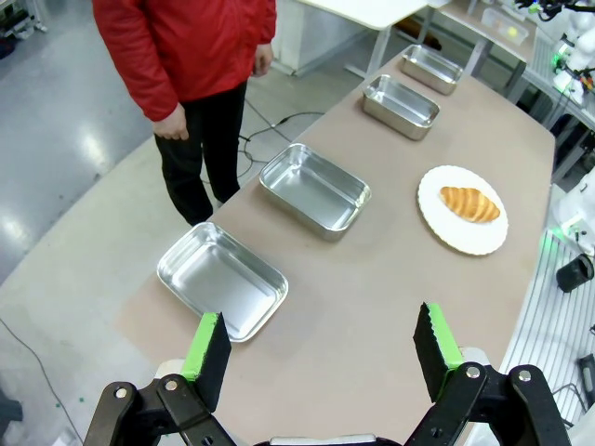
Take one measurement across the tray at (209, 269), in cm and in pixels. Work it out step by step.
Actual size ≈ 13.0 cm
Edge pixels: (196, 313), (246, 248)
Size in pixels = √((246 - 196)² + (313 - 248)²) = 82 px
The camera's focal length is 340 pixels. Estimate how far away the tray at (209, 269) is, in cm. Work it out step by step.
Depth = focal length × actual size / size in pixels = 340 × 13.0 / 82 = 53.9 cm
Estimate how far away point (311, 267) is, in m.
0.574
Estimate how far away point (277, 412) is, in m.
0.451
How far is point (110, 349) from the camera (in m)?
1.254
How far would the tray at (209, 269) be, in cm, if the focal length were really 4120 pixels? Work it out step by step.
Depth = focal length × actual size / size in pixels = 4120 × 13.0 / 82 = 653.2 cm
